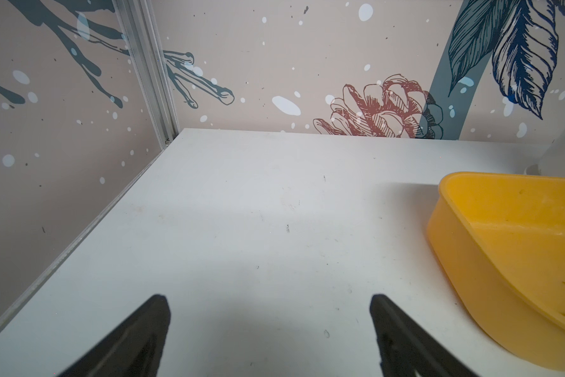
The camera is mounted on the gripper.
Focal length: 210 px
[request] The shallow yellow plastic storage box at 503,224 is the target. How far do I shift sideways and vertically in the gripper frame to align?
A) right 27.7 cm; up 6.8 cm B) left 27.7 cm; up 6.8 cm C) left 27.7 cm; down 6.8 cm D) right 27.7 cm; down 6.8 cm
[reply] D
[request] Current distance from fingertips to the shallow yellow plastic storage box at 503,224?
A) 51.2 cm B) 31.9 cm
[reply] B
